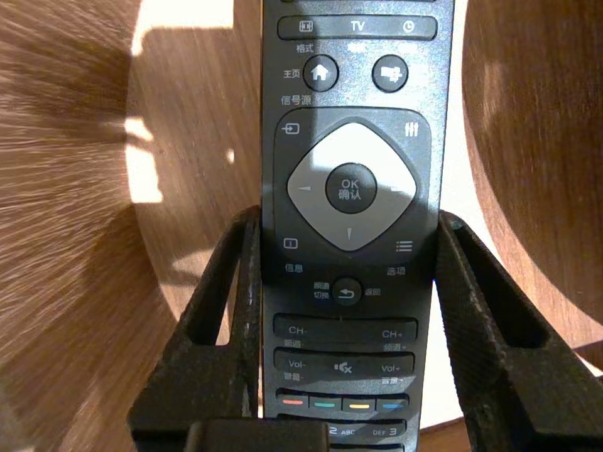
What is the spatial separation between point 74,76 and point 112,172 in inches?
1.61

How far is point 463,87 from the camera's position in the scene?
0.180 metres

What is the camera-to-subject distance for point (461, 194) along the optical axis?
192mm

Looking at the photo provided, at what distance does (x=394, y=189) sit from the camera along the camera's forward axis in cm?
9.6

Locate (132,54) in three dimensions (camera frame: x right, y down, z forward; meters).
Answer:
(-0.071, -0.071, 0.167)

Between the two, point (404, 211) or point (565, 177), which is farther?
point (565, 177)

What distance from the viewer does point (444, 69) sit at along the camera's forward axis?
9.3 centimetres

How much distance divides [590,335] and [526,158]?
4.03 inches

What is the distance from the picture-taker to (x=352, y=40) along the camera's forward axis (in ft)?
0.297

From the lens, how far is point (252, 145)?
181 millimetres

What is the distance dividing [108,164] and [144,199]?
26mm

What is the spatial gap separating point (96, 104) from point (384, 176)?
11.4 cm

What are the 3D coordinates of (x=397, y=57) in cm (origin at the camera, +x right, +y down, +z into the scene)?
(2.2, -3.8, 9.1)

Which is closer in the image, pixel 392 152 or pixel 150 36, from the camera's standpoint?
pixel 392 152

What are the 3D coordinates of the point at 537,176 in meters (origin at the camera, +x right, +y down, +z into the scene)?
(0.111, -0.023, 0.190)

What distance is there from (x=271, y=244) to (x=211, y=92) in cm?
10.1

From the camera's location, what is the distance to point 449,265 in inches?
3.67

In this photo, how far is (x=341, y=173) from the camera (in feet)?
0.313

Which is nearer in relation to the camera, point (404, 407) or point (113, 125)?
point (404, 407)

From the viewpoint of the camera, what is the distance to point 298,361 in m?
0.104

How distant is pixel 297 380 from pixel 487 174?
0.139 m
